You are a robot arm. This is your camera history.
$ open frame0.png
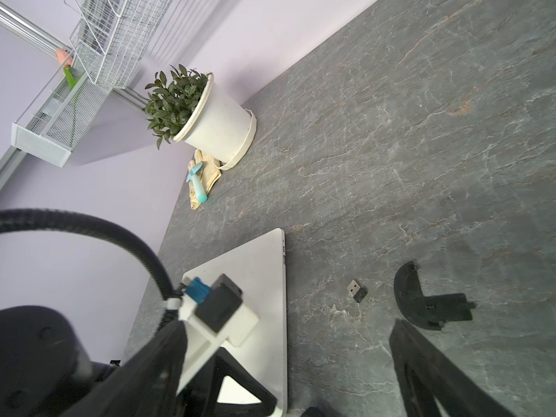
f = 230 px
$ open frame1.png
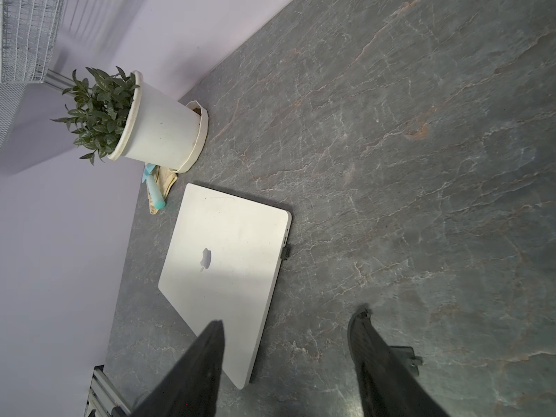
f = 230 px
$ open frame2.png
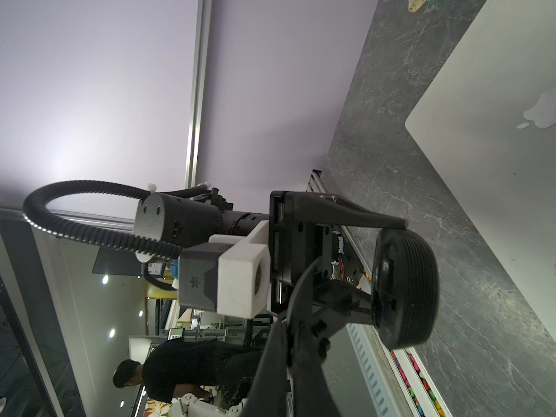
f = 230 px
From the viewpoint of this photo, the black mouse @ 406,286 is 12 centimeters away.
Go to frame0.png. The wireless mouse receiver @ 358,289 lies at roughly 25 centimeters from the camera.
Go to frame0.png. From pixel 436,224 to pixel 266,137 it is 38 centimeters.
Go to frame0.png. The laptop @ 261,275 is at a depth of 35 centimeters.
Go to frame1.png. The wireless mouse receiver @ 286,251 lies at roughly 29 centimeters from the camera.
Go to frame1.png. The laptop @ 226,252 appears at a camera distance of 37 centimeters.
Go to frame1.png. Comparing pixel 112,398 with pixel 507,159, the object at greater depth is pixel 112,398.
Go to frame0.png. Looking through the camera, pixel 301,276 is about 31 centimeters away.
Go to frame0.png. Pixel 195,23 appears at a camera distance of 55 centimeters.
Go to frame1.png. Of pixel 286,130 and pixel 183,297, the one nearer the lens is pixel 286,130.
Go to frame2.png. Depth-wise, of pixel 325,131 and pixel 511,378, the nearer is pixel 511,378.
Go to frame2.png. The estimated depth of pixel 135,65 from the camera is 59 centimeters.
